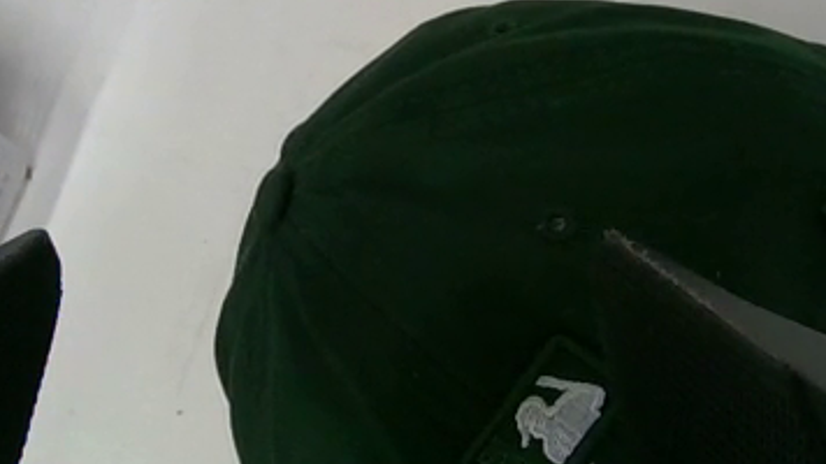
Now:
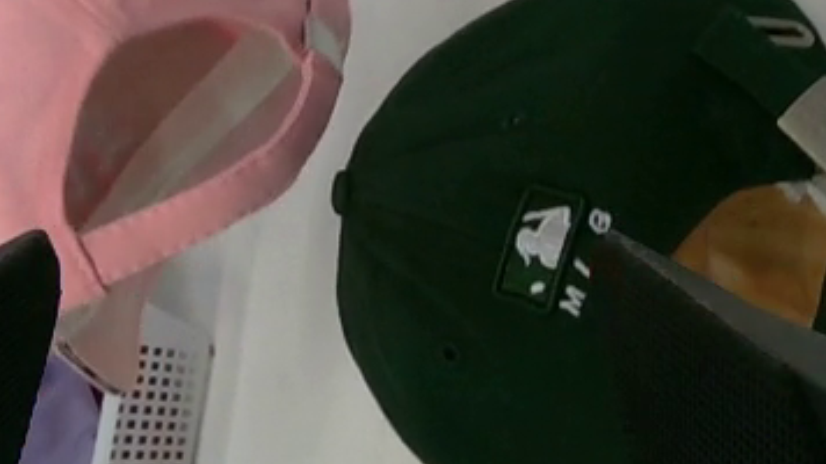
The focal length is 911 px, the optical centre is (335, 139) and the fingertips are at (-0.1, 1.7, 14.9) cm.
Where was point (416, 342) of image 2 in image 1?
out of view
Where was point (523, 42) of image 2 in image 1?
[588, 97]
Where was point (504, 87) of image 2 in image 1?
[553, 161]
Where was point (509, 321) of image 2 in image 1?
out of view
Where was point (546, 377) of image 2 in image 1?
out of view
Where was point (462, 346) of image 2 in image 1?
out of view
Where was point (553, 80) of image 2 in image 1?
[627, 182]
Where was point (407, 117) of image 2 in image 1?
[397, 134]
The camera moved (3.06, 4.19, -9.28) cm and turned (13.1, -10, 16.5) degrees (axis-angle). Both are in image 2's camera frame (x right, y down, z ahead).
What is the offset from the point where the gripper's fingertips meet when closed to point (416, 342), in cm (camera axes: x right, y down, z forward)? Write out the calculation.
In image 1: out of view, so can't triangulate
Estimated depth ~ 25.3 cm
Right of the camera = (x - centre x) * depth / focal length = (416 - 335) * 25.3 / 911 = 2.2 cm
Down from the camera = (y - centre y) * depth / focal length = (342 - 139) * 25.3 / 911 = 5.6 cm
Offset = (right, down, depth) - fingertips = (2.2, 5.6, 25.3) - (-0.1, 1.7, 14.9) = (2.3, 3.9, 10.4) cm
Between the fingers? no
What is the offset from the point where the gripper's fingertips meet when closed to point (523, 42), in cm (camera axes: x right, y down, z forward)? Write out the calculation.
In image 1: (588, 97)
Lens distortion: small
Without the rotation = (588, 97) rotated by (-13.1, 10, -16.5) degrees = (777, 209)
Shift in x = 777 - 523 = 254 px
Pixels from centre = 777 - 335 = 442 px
Depth = (focal length * move right - pixels from centre * move ahead) / shift = (911 * 3.06 - 442 * (-9.28)) / 254 = (2787.66 - (-4101.76)) / 254 = 6889.42 / 254 = 27.1 cm
Right of the camera = (x - centre x) * depth / focal length = (523 - 335) * 27.1 / 911 = 5.6 cm
Down from the camera = (y - centre y) * depth / focal length = (42 - 139) * 27.1 / 911 = -2.9 cm
Offset = (right, down, depth) - fingertips = (5.6, -2.9, 27.1) - (-0.1, 1.7, 14.9) = (5.7, -4.6, 12.2) cm
Between the fingers? no
